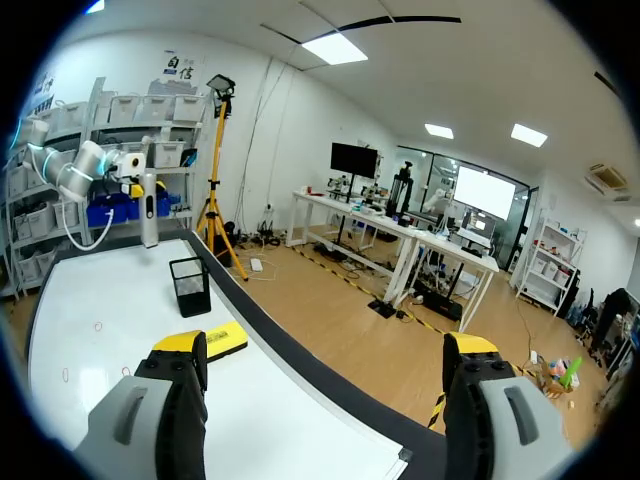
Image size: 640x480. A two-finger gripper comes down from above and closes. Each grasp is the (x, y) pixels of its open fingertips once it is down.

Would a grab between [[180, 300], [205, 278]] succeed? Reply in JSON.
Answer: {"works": false, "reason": "finger_hits_object"}

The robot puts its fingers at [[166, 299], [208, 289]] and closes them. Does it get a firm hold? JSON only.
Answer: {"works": false, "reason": "slips"}

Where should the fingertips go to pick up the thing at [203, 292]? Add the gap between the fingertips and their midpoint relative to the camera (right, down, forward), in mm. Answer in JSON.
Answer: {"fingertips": [[170, 287], [212, 285]], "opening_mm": 90, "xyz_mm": [-262, 82, 347]}

